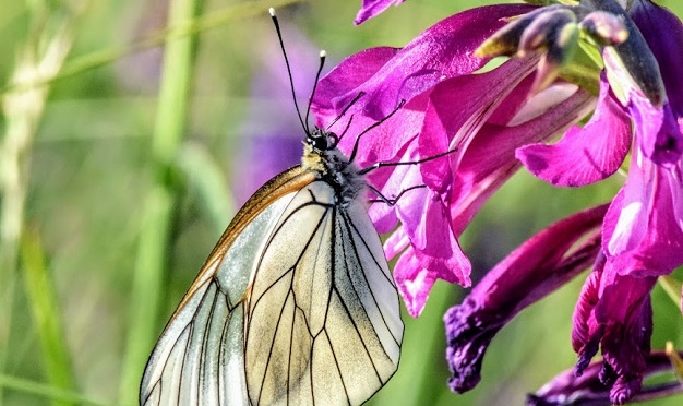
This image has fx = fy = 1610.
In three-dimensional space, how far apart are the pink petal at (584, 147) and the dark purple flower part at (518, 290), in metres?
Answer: 0.030 m
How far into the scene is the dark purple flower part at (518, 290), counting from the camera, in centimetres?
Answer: 20.2 cm
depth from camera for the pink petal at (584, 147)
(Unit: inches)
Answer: 7.0 in
